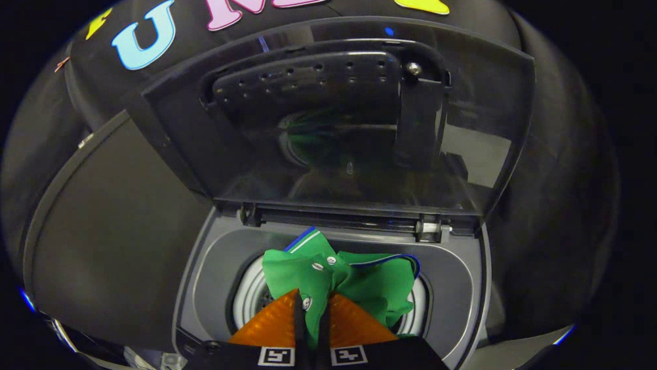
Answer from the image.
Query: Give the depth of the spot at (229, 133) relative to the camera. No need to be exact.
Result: 19 centimetres
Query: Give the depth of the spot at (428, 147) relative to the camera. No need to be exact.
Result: 16 centimetres
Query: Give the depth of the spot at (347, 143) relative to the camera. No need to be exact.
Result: 18 centimetres
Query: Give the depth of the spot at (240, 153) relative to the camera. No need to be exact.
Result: 21 centimetres
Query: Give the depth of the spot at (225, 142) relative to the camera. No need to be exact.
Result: 20 centimetres
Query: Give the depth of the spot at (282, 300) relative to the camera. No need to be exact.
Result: 11 centimetres
